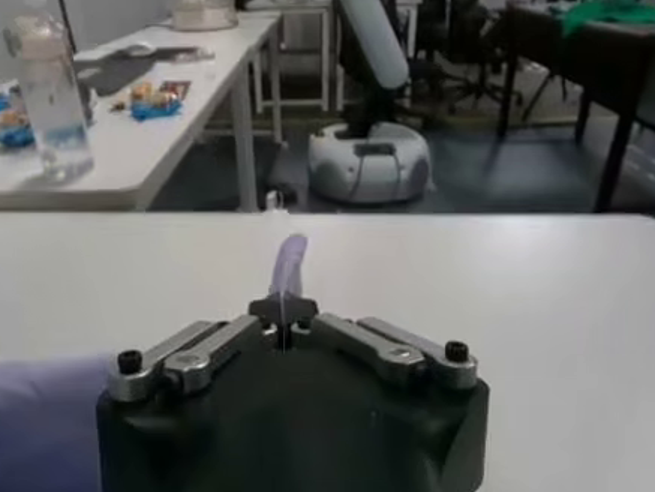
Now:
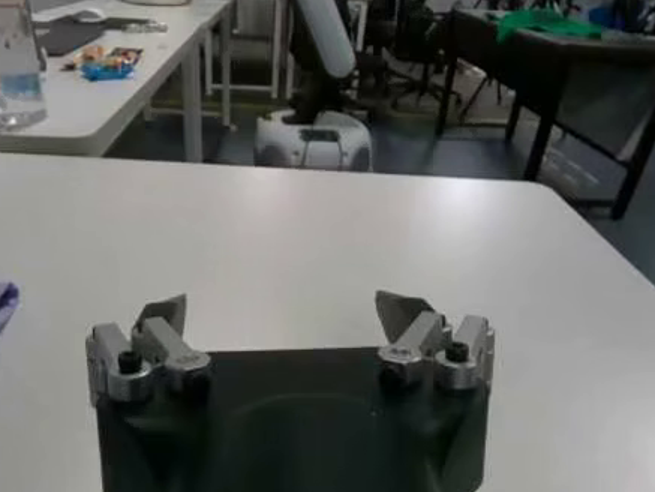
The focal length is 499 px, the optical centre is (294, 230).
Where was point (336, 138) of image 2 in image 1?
[392, 151]
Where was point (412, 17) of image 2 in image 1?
[466, 17]
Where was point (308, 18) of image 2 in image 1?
[357, 31]
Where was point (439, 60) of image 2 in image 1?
[496, 59]
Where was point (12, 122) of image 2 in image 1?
[61, 175]
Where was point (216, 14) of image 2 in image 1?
[263, 34]
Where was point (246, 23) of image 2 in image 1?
[293, 37]
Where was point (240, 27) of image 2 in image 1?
[288, 42]
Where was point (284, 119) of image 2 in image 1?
[336, 134]
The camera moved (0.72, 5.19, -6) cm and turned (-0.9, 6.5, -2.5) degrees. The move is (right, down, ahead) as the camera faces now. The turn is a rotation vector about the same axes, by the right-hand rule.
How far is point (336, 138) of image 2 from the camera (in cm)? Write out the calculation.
Match in image 1: (392, 151)
Lens distortion: small
Corrected for the turn = (392, 151) rotated by (0.9, -6.5, 2.5) degrees = (338, 147)
Shift in y = 147 - 138 = 9 px, too small to triangulate
Depth ~ 228.5 cm
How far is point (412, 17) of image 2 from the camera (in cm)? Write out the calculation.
Match in image 1: (466, 17)
Lens distortion: small
Corrected for the turn = (466, 17) rotated by (0.9, -6.5, 2.5) degrees = (415, 21)
Shift in y = 21 - 17 = 4 px, too small to triangulate
Depth ~ 346.9 cm
